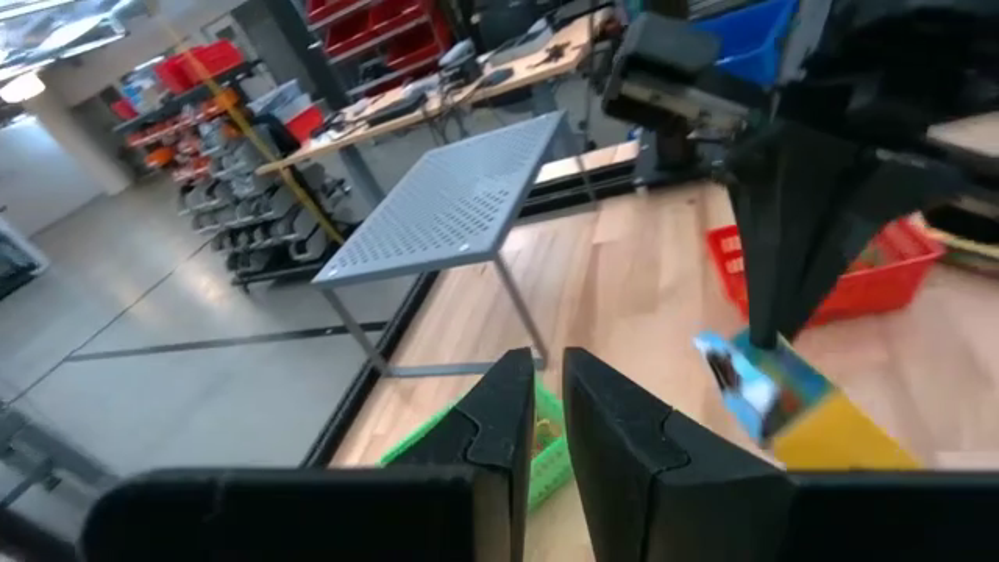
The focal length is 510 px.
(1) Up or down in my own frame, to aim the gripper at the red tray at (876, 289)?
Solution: Down.
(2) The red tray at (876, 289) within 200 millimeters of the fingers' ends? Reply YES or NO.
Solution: NO.
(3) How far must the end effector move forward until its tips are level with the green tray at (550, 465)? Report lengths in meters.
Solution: Around 0.220 meters.
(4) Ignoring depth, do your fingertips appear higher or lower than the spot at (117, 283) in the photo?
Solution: Lower.
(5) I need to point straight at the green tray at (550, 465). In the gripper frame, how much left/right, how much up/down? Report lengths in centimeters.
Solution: 2.5 centimeters to the right, 20.7 centimeters down.
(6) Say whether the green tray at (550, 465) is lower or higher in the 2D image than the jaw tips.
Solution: Lower.
